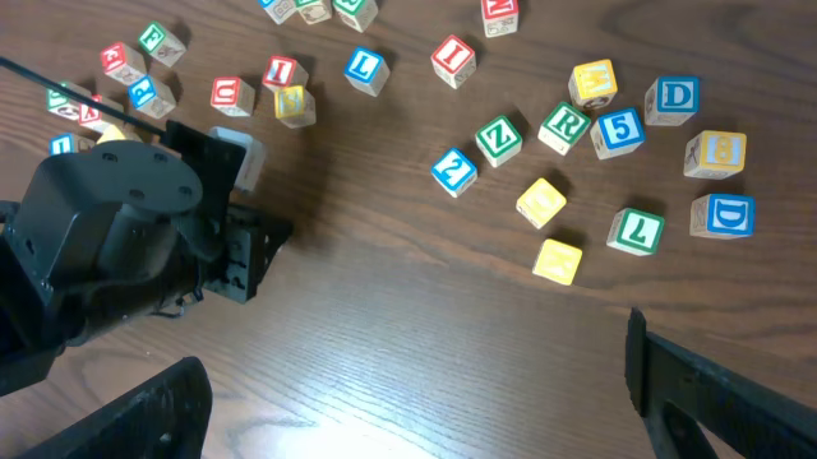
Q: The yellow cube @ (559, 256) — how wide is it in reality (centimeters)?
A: 3.1 centimeters
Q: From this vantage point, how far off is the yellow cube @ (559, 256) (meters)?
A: 0.337 meters
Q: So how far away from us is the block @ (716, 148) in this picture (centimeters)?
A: 32.1 centimeters
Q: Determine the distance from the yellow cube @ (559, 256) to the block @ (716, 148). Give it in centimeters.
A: 14.7 centimeters
